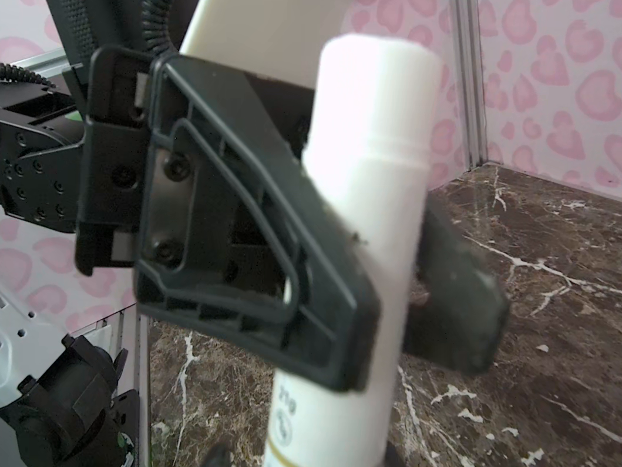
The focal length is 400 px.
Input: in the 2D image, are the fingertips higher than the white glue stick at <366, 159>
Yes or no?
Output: No
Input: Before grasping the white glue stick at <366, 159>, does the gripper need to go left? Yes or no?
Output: No
